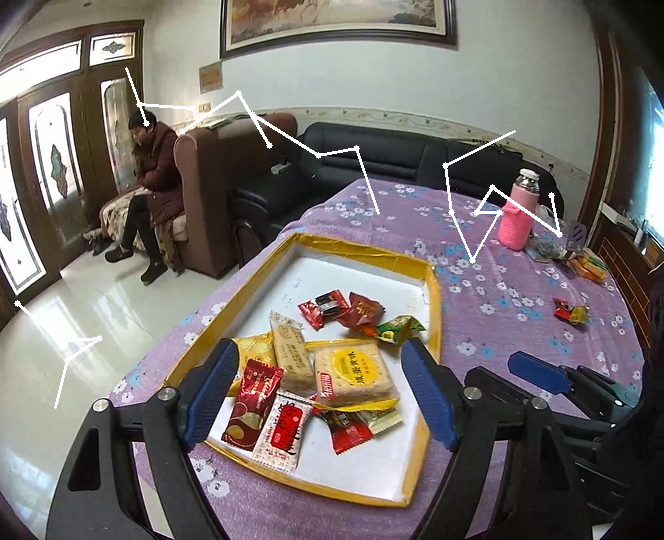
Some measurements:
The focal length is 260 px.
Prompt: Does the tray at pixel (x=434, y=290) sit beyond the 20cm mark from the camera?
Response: Yes

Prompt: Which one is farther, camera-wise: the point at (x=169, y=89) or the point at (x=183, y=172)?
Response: The point at (x=169, y=89).

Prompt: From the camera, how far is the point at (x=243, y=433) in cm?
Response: Maybe 18.2cm.

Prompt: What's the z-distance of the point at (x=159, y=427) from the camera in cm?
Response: It's 5.6cm away.

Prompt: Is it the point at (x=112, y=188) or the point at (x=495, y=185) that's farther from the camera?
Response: The point at (x=112, y=188) is further.

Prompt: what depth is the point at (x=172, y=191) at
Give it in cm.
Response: I'd say 143.3cm.

